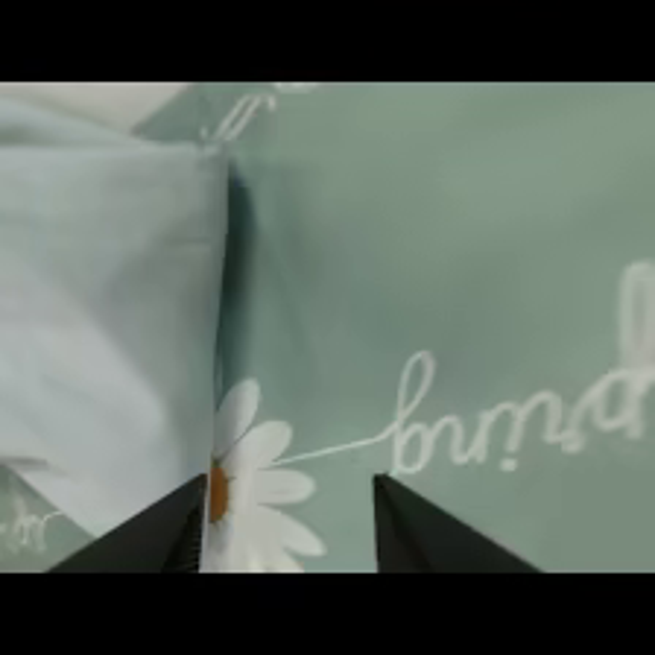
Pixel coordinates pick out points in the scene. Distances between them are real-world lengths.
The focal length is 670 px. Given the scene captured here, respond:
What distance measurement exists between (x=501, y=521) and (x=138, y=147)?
7.18 inches

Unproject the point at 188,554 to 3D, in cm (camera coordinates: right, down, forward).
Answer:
(-2.4, 4.9, 17.1)

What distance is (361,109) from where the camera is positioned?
20.0 centimetres

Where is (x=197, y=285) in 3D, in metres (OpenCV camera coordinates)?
(-0.033, -0.030, 0.251)

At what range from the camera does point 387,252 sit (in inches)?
8.18

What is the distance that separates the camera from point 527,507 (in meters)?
0.198

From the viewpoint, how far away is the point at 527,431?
19.4 centimetres

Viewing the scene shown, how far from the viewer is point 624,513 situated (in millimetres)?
181

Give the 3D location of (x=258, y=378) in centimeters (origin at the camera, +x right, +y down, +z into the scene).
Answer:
(-1.0, 0.6, 25.1)

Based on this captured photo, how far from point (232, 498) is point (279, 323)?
8.2 cm

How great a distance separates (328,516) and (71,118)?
0.187 meters

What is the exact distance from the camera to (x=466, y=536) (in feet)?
0.490

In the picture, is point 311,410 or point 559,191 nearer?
point 559,191

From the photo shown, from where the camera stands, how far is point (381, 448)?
22.6 cm

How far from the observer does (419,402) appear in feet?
0.702

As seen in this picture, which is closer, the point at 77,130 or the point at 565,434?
the point at 565,434

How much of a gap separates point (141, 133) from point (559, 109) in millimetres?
151

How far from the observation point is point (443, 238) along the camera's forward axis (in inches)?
7.74

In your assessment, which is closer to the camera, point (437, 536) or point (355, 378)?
point (437, 536)

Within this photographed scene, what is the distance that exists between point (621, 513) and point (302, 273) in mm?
120

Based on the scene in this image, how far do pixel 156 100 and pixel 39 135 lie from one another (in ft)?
0.218
